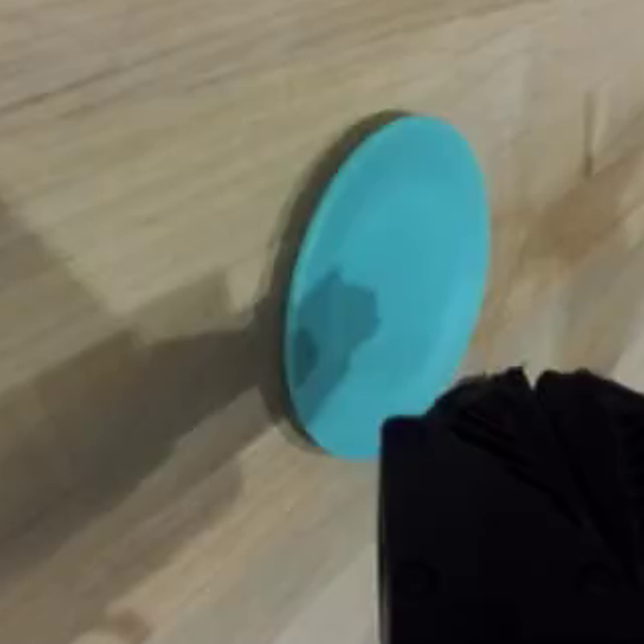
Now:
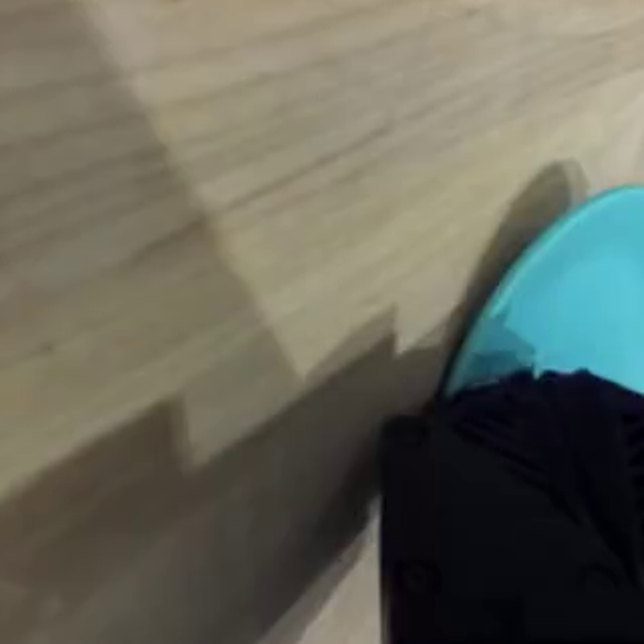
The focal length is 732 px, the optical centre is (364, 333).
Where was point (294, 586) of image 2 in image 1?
[129, 481]
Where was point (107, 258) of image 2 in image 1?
out of view
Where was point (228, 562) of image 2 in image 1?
[29, 446]
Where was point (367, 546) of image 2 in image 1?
[225, 457]
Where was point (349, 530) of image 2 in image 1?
[191, 438]
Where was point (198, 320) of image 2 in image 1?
out of view
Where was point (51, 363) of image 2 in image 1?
out of view
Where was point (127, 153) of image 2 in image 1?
out of view
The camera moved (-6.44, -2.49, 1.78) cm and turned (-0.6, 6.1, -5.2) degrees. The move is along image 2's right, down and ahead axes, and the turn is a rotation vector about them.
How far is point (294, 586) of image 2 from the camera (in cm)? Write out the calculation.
Match in image 1: (129, 481)
Lens distortion: small
Without the rotation = (129, 481) rotated by (0.6, -6.1, 5.2) degrees = (27, 453)
Parallax in x = 27 − 294 = -267 px
Pixels from centre = 27 − 364 = -337 px
Depth = (focal length × move right − pixels from centre × move ahead) / parallax = (732 × (-6.44) − (-337) × 1.78) / (-267) = (-4714.08 − (-599.86)) / (-267) = -4114.22 / (-267) = 15.4 cm
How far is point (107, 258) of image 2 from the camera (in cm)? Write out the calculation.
Match in image 1: out of view, so can't triangulate
Estimated depth ≈ 8.2 cm
